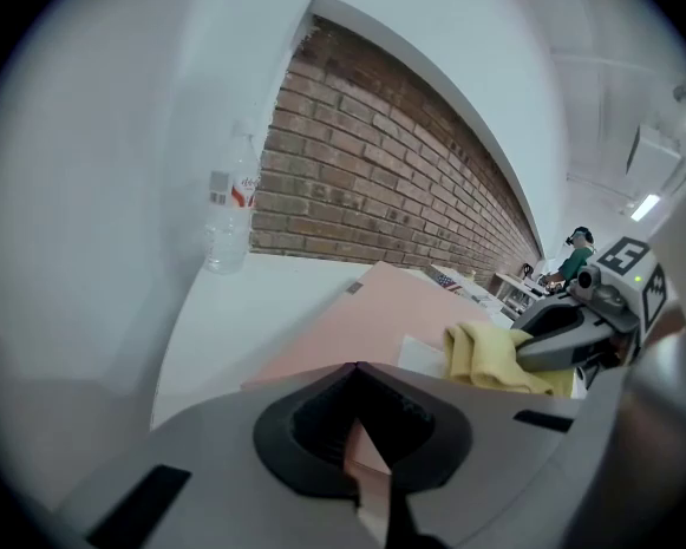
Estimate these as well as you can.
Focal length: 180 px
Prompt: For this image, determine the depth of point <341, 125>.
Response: The depth of point <341, 125> is 45.7 cm.

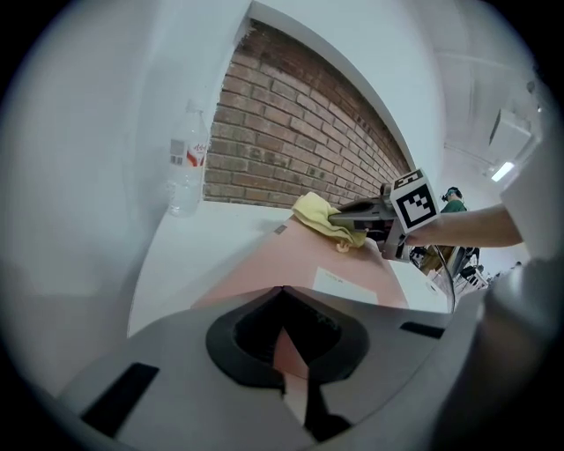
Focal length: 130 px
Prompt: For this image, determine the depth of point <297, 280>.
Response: The depth of point <297, 280> is 13.8 cm.

